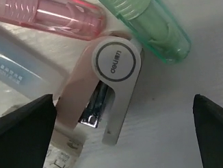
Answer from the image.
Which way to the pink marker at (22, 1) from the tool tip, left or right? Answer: left
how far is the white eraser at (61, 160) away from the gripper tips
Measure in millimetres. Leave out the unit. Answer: 57
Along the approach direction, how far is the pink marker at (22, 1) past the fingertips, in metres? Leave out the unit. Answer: 0.040
